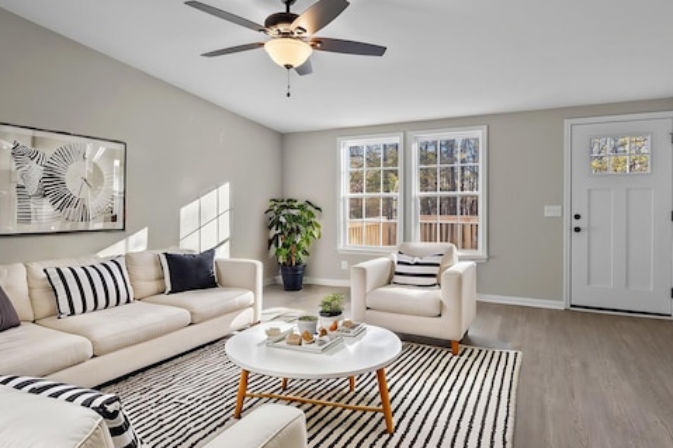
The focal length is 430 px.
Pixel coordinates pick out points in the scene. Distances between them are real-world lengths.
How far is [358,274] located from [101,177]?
2.48 meters

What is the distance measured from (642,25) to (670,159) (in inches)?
75.7

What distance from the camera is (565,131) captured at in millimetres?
4594

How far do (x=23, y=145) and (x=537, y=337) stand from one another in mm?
4459

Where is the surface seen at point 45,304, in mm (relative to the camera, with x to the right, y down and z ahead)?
(-2012, 553, 3223)

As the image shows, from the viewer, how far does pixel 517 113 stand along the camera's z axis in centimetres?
485

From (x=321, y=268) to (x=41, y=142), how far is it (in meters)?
3.72

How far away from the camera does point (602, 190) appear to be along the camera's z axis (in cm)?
444

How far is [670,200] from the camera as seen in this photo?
4.11m

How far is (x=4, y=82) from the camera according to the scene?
3406mm

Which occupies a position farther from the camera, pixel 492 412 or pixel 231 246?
pixel 231 246

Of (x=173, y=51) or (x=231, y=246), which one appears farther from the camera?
(x=231, y=246)

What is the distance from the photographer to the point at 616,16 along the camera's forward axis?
9.02 feet

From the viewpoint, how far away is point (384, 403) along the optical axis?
2.29 meters

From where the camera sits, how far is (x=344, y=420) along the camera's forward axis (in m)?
2.41

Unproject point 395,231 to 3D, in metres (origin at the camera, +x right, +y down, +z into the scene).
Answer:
(0.81, 0.09, 5.80)

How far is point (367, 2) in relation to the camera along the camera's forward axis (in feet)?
9.38

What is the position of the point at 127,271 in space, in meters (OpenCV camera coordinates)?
(-1.70, 0.39, 3.73)

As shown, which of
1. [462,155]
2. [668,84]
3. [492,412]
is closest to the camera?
[492,412]

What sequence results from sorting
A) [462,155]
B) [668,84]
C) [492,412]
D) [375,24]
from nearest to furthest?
[492,412]
[375,24]
[668,84]
[462,155]

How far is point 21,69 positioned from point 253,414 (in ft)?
11.8

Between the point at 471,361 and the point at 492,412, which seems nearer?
the point at 492,412

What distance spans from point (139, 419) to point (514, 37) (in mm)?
3547
